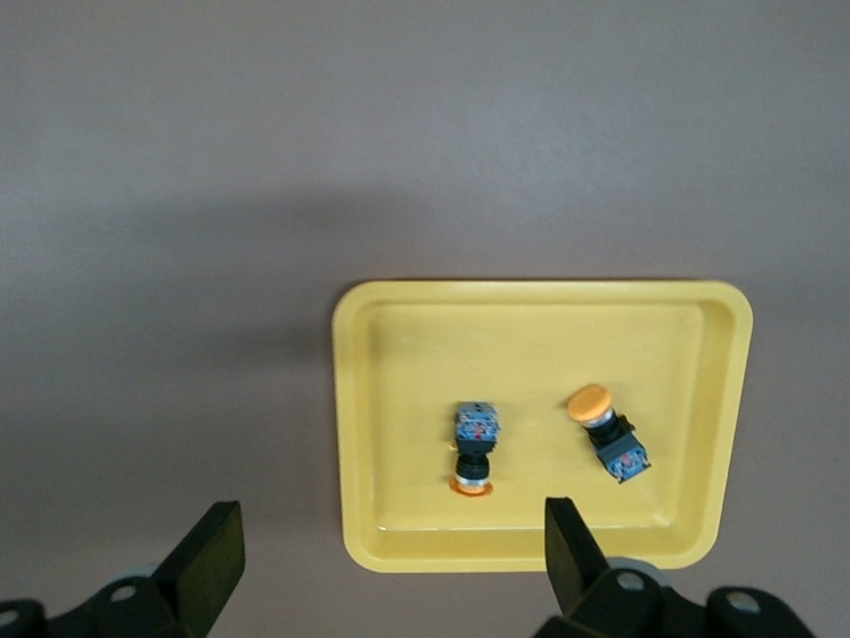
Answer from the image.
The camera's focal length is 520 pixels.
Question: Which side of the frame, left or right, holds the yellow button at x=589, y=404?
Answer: Right

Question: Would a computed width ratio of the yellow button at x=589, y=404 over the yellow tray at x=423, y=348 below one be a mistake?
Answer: No

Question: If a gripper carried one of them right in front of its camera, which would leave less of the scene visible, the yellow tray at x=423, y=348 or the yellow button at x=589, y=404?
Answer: The yellow tray

